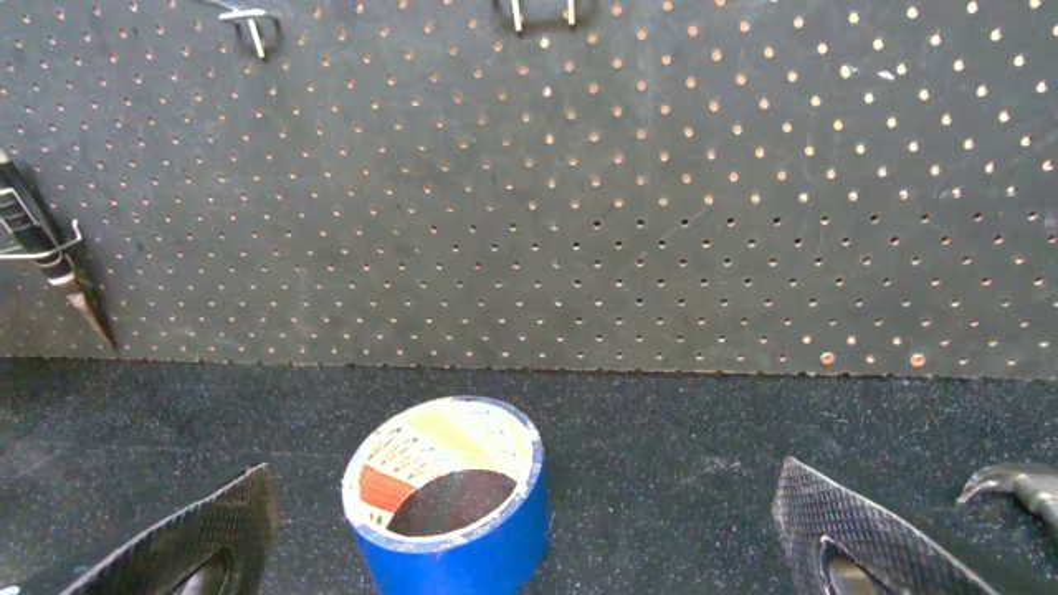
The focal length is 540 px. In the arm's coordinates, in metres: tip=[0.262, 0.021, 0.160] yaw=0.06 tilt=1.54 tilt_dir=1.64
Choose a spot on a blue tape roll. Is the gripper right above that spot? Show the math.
Blue tape roll: pixel (480, 561)
Where the gripper would land: below the picture
Error right in the picture ≈ -0.030 m
Error up in the picture ≈ 0.063 m
Picture right, in the arm's axes = (cos(yaw), sin(yaw)) = (cos(0.06), sin(0.06)) = (0.998, 0.060)
Picture up, in the arm's axes = (-sin(yaw), cos(yaw)) = (-0.060, 0.998)
Move = error right · picture right + error up · picture up = -0.030 · (0.998, 0.060) + 0.063 · (-0.060, 0.998) = (-0.034, 0.061) m
New position = tip + move = (0.262, 0.021) + (-0.034, 0.061) = (0.228, 0.082) m
Length of the move = √((-0.034)² + 0.061²) = 0.070 m
Lined up (within 0.02 m)? 0.070 ≥ 0.02, so no
